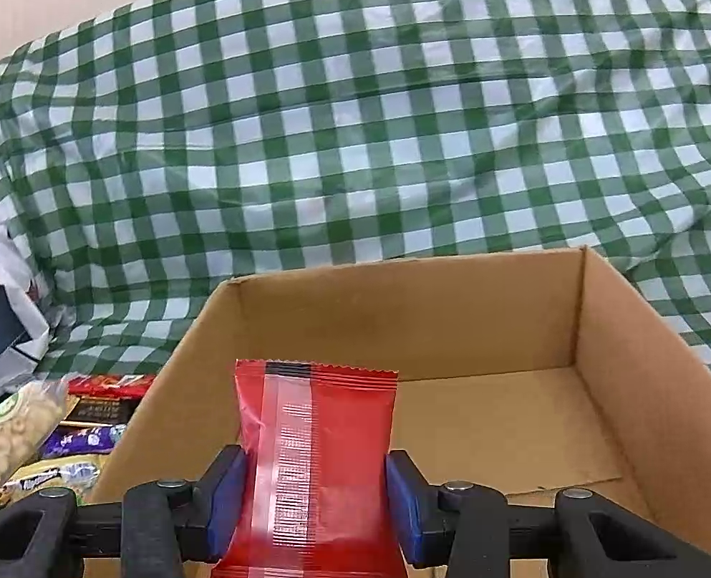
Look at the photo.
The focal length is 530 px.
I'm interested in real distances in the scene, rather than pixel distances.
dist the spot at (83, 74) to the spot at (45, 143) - 114 millimetres
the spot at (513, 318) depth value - 394 millimetres
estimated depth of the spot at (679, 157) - 562 millimetres
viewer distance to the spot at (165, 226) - 628 millimetres
